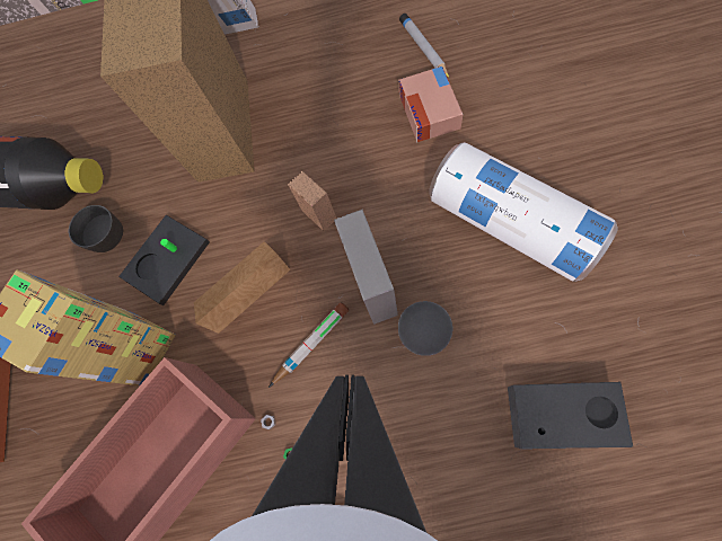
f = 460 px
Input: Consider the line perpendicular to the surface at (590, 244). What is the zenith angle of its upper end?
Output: About 20°.
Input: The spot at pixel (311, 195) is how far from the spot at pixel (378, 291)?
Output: About 10.5 centimeters.
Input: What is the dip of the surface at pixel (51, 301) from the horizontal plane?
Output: About 0°.
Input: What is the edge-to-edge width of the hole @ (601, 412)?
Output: About 2.1 centimeters.
